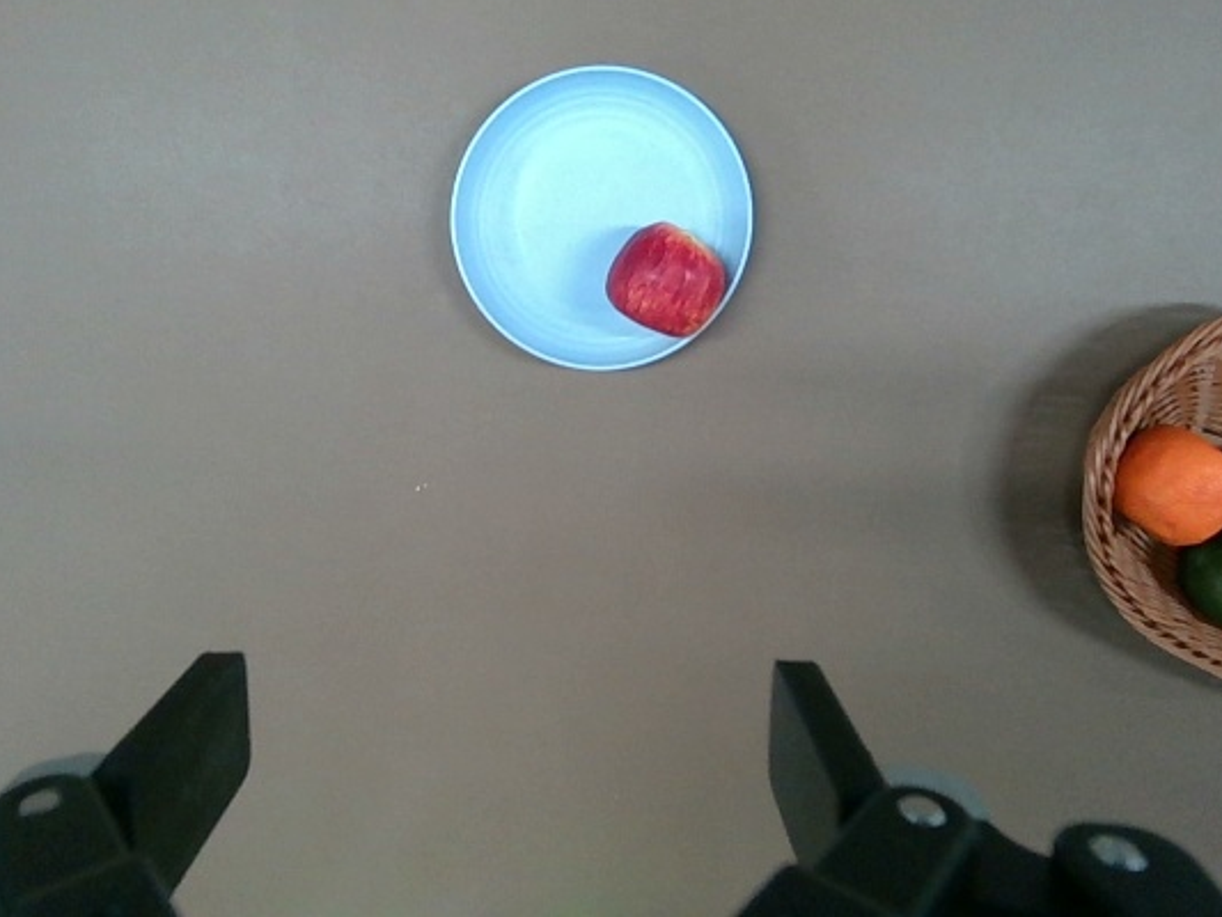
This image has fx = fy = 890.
What is the depth value of the red apple located at 668,278? I need it in cm.
About 56.4 centimeters.

What does the red apple located at 668,278 measure across? I need it in cm.
About 7.2 centimeters.

Tell me the distance between the camera and the oval woven basket located at 1133,574. I need it in cm.
About 59.8 centimeters.

i need the depth for the pale blue plate located at 549,207
I need it in cm.
About 60.4 centimeters.

